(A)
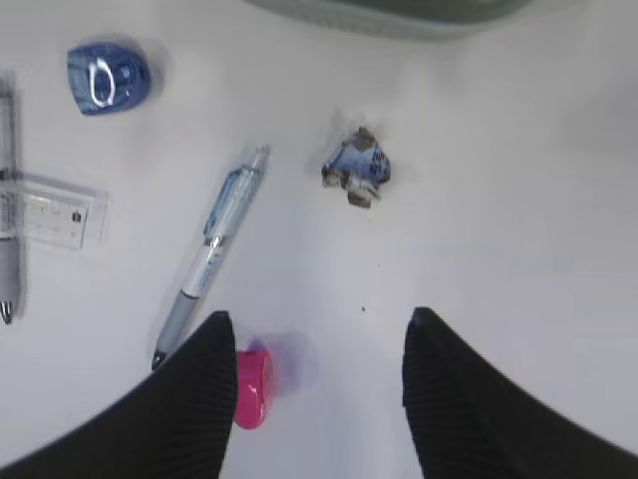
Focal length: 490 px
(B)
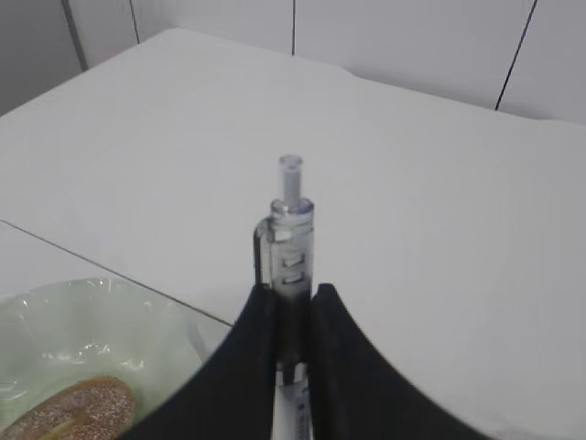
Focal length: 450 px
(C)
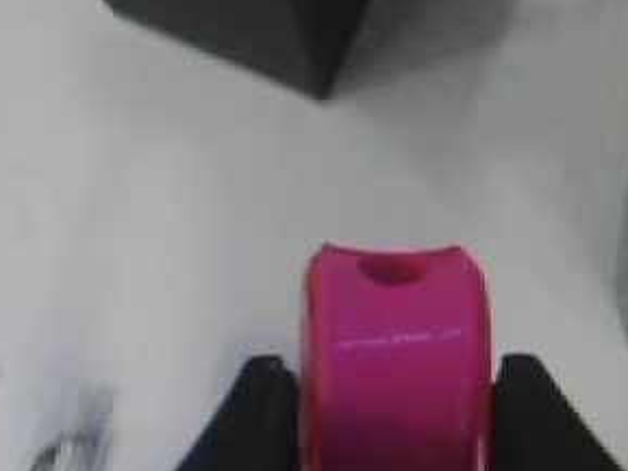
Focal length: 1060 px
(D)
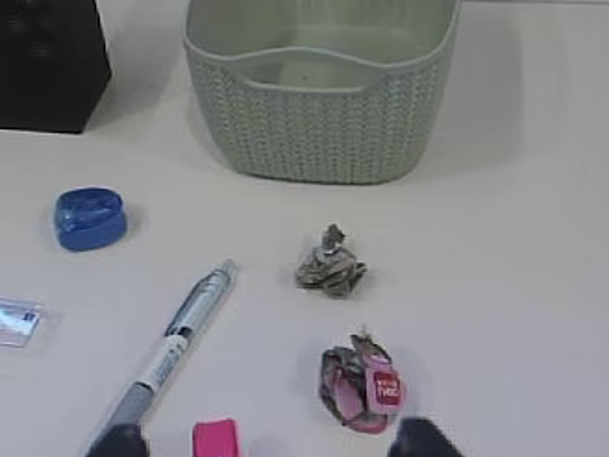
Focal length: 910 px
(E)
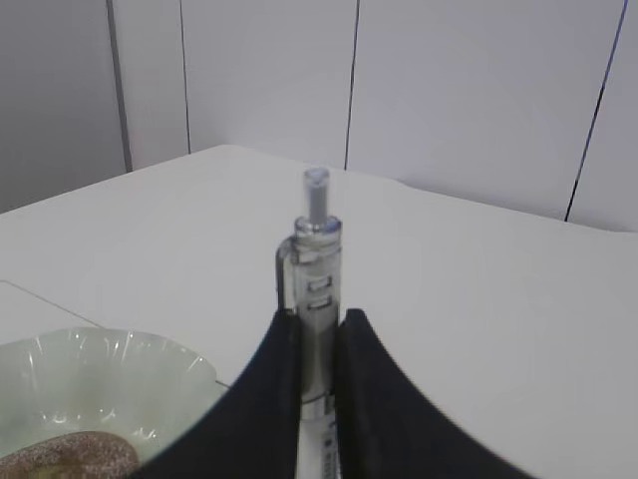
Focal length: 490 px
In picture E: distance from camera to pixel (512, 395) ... 16.6 inches
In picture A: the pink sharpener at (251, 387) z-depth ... 10.5 inches
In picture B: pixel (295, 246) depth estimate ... 4.1 inches
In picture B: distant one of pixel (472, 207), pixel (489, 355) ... pixel (472, 207)
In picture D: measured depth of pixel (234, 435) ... 14.9 inches
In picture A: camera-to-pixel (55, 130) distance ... 11.2 inches
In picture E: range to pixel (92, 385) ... 14.5 inches
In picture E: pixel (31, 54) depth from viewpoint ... 38.3 inches
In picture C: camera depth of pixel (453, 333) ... 4.2 inches
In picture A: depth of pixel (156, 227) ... 11.4 inches
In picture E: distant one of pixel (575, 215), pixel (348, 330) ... pixel (575, 215)
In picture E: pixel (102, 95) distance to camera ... 44.8 inches
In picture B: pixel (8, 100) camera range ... 40.8 inches
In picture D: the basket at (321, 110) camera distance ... 19.6 inches
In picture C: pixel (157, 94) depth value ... 12.7 inches
